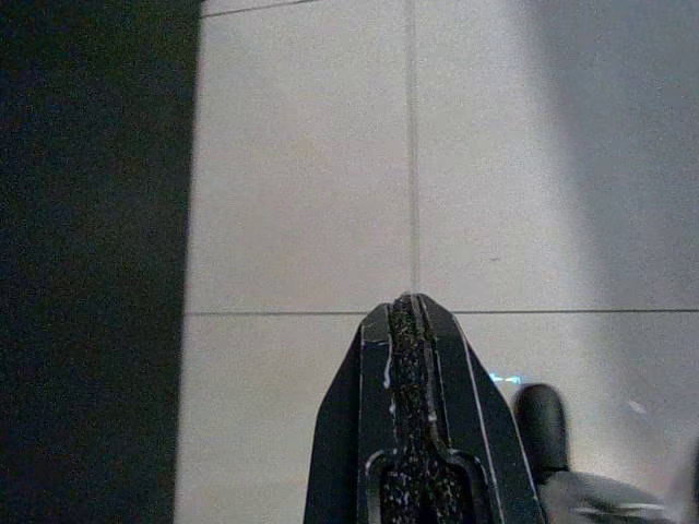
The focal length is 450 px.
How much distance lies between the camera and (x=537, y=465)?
596mm

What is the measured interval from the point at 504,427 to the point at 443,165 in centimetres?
67.9

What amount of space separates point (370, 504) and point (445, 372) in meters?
0.03

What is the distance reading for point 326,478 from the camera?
66 millimetres

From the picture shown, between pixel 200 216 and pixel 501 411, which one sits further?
pixel 200 216

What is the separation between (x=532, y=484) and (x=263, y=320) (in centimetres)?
70.0

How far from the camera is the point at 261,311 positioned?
739 millimetres

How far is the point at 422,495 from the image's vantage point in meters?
0.06

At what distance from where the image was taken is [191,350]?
74.8cm

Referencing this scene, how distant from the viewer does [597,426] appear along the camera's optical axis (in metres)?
0.60

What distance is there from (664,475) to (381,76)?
71.5cm

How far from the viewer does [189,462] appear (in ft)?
2.30

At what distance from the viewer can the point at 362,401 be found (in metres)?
0.07

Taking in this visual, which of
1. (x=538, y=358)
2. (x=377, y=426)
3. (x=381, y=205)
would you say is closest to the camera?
(x=377, y=426)

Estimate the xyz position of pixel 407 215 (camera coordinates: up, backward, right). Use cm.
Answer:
(6.9, -71.4, 8.7)

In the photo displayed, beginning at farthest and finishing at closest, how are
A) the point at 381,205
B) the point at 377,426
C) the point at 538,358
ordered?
the point at 381,205, the point at 538,358, the point at 377,426

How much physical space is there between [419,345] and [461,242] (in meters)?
0.63

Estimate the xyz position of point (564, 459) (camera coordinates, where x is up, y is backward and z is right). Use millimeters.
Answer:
(-268, -592, 281)

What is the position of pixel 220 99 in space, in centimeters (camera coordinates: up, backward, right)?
(29.6, -82.8, -24.8)

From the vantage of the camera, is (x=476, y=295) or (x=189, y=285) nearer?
(x=476, y=295)

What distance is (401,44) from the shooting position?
30.08 inches

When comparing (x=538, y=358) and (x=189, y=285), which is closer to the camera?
(x=538, y=358)

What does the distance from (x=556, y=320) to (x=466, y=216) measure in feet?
0.66
